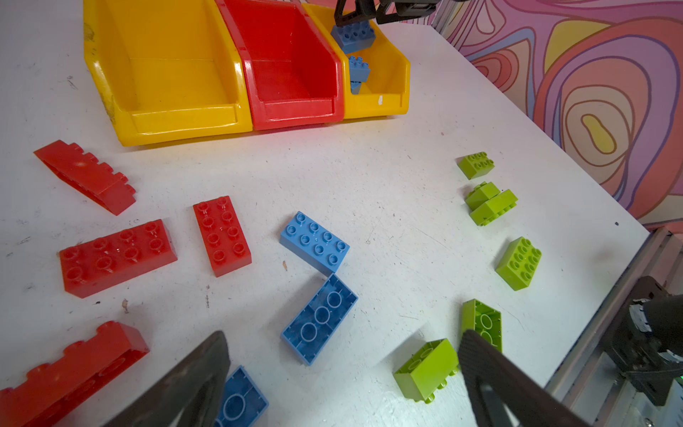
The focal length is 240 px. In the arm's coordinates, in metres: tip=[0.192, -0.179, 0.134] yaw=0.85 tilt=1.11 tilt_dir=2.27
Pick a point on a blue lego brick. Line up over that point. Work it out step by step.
Blue lego brick: at (309, 331)
Spot straight below the gripper: (295, 370)
Gap right in the image ≈ 0.006 m
Gap up in the image ≈ 0.025 m
Image right, in the arm's axes = (cos(yaw), sin(yaw)) = (cos(0.85), sin(0.85)) = (0.660, 0.751)
Image up, in the arm's axes = (-sin(yaw), cos(yaw)) = (-0.751, 0.660)
Move = gap right × image right + gap up × image up = 0.006 × (0.660, 0.751) + 0.025 × (-0.751, 0.660) = (-0.015, 0.021) m
New position = tip + move = (0.192, -0.179) + (-0.015, 0.021) = (0.177, -0.158) m
Length of the move = √((-0.015)² + 0.021²) = 0.026 m
Lined up before moving (within 0.02 m)? 0.026 ≥ 0.02, so no
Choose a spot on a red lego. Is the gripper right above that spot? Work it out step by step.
Red lego: at (107, 360)
Spot straight below the gripper: (295, 370)
Gap right in the image ≈ -0.118 m
Gap up in the image ≈ 0.002 m
Image right, in the arm's axes = (cos(yaw), sin(yaw)) = (cos(0.85), sin(0.85)) = (0.660, 0.751)
Image up, in the arm's axes = (-sin(yaw), cos(yaw)) = (-0.751, 0.660)
Move = gap right × image right + gap up × image up = -0.118 × (0.660, 0.751) + 0.002 × (-0.751, 0.660) = (-0.079, -0.087) m
New position = tip + move = (0.192, -0.179) + (-0.079, -0.087) = (0.113, -0.266) m
Length of the move = √((-0.079)² + (-0.087)²) = 0.118 m
Lined up (within 0.02 m)? 0.118 ≥ 0.02, so no
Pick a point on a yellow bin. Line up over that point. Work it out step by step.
Yellow bin: at (162, 57)
Spot straight below the gripper: (295, 370)
Gap right in the image ≈ -0.217 m
Gap up in the image ≈ 0.329 m
Image right, in the arm's axes = (cos(yaw), sin(yaw)) = (cos(0.85), sin(0.85)) = (0.660, 0.751)
Image up, in the arm's axes = (-sin(yaw), cos(yaw)) = (-0.751, 0.660)
Move = gap right × image right + gap up × image up = -0.217 × (0.660, 0.751) + 0.329 × (-0.751, 0.660) = (-0.390, 0.054) m
New position = tip + move = (0.192, -0.179) + (-0.390, 0.054) = (-0.198, -0.125) m
Length of the move = √((-0.390)² + 0.054²) = 0.394 m
Lined up before moving (within 0.02 m)? 0.394 ≥ 0.02, so no
